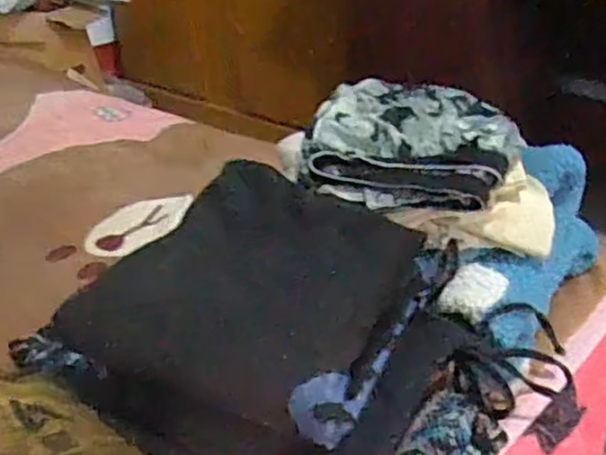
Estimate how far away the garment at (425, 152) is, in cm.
61.2
